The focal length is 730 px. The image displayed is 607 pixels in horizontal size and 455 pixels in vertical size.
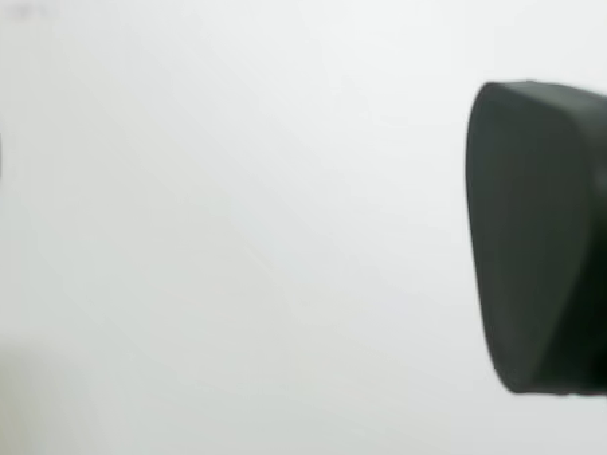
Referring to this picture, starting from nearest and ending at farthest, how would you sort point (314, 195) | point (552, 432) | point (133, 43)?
point (552, 432) → point (314, 195) → point (133, 43)

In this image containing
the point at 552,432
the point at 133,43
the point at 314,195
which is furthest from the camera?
the point at 133,43

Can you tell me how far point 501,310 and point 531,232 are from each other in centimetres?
1.2

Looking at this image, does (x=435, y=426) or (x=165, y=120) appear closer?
(x=435, y=426)

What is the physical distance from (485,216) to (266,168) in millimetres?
172

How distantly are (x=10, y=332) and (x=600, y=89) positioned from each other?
0.220m

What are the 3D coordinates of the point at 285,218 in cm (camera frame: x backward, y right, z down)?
(-25.2, -0.7, -0.4)

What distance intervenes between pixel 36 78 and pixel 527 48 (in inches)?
8.10

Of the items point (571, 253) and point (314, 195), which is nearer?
point (571, 253)

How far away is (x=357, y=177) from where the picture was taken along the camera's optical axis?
25.4 centimetres

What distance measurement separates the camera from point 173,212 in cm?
26.3

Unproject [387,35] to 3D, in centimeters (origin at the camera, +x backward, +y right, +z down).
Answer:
(-28.8, 3.3, -7.7)

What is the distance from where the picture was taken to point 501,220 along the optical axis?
94 mm

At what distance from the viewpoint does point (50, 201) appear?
277 mm

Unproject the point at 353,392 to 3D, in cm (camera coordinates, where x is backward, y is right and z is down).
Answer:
(-21.6, 1.4, 4.7)

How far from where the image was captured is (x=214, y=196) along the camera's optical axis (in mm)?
263

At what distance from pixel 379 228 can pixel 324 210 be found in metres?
0.021

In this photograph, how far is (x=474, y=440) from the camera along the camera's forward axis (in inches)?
7.96

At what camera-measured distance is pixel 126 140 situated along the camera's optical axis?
0.286 metres

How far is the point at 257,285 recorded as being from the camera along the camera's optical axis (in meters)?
0.240

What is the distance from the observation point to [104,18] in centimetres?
32.9

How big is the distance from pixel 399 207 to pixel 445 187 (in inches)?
0.65

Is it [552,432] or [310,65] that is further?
[310,65]
